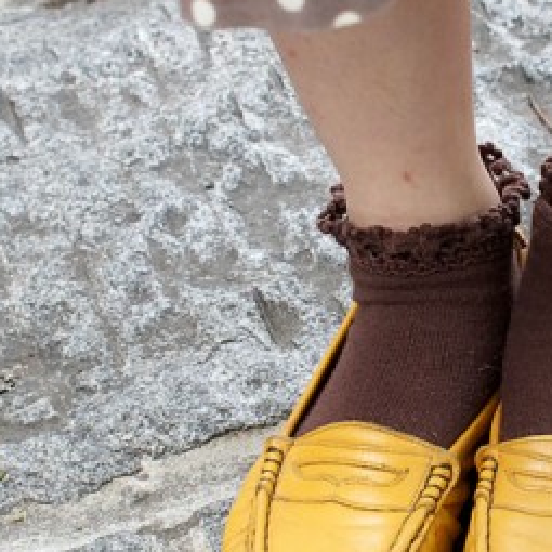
**What is the depth value of the yellow leather loafer at (345, 542)? A rough figure will do. Spell it out.**
Forty-four inches.

**Whats the length of the ruffled sock cuff at (434, 234)
A rough figure will do. Spell it out.**
Three inches.

